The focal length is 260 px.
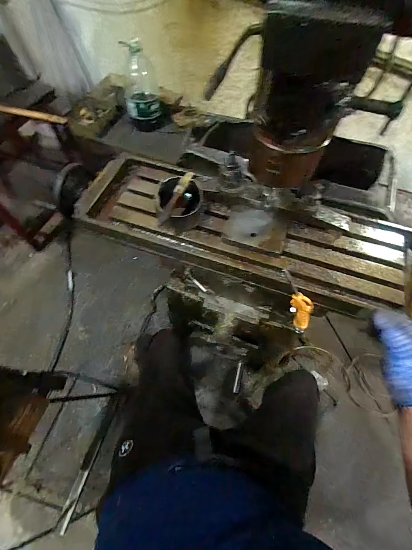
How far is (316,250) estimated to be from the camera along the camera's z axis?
1.847 ft

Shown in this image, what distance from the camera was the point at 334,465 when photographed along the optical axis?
1.136m

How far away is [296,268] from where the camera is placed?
1.748 ft

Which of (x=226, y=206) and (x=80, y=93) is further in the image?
(x=80, y=93)

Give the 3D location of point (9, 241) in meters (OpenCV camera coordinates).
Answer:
(-1.222, -0.205, 1.590)

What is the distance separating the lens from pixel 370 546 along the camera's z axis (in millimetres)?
972

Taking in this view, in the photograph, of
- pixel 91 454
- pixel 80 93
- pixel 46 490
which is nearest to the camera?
pixel 91 454

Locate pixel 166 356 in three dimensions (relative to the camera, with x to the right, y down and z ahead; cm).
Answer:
(-10.5, 21.6, 68.1)

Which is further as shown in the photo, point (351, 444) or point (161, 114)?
point (161, 114)

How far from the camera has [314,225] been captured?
592 mm

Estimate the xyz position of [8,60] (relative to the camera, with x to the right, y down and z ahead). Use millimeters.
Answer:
(-913, -991, 1183)

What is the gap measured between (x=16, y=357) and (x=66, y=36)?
1944mm

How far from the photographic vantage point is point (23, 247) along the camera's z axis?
1.608m

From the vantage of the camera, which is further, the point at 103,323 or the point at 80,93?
the point at 80,93

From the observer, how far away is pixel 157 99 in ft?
4.574

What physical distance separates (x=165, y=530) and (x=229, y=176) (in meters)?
0.601

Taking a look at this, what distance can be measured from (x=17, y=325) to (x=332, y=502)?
1.805 meters

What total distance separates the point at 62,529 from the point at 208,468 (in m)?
0.690

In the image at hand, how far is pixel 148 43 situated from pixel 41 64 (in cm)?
81.9

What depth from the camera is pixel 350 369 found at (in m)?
1.259

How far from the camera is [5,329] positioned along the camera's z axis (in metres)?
1.447

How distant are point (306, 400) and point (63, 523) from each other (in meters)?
0.805

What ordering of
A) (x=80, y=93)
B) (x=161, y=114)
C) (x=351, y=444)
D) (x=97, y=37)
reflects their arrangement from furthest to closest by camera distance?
(x=80, y=93) → (x=97, y=37) → (x=161, y=114) → (x=351, y=444)
